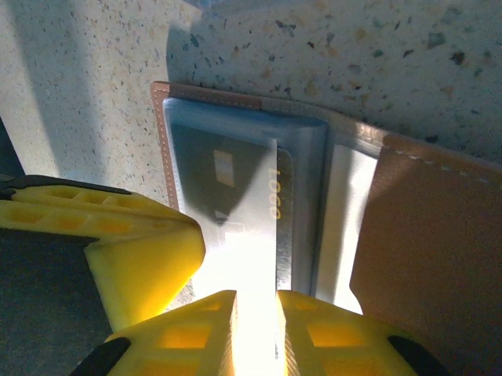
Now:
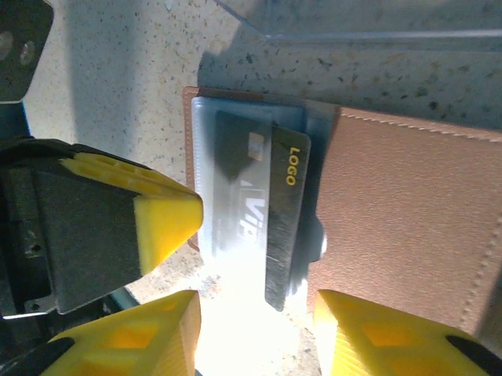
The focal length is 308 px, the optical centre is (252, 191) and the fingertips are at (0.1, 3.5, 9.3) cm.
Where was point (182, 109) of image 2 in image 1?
[139, 118]
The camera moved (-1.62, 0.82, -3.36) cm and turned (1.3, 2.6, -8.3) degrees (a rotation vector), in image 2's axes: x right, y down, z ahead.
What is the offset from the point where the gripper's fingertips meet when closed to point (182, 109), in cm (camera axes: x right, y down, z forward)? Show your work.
Same point in image 1: (139, 118)
Lens distortion: small
With the camera's turn undone = (139, 118) rotated by (-1.3, -2.6, 8.3) degrees = (135, 107)
Shift in x = 135 - 182 = -47 px
Pixels from centre = 135 - 252 = -117 px
Depth = (focal length · move right - pixels from centre · move ahead) / shift = (308 · (-1.62) - (-117) · (-3.36)) / (-47) = (-498.96 - 393.12) / (-47) = -892.08 / (-47) = 19.0 cm
Right of the camera = (x - centre x) · depth / focal length = (182 - 252) · 19.0 / 308 = -4.3 cm
Down from the camera = (y - centre y) · depth / focal length = (109 - 191) · 19.0 / 308 = -5.1 cm
From the fingertips = (right, down, depth) - fingertips = (-4.3, -5.1, 19.0) - (0.1, 3.5, 9.3) = (-4.4, -8.6, 9.7) cm
Between the fingers? no
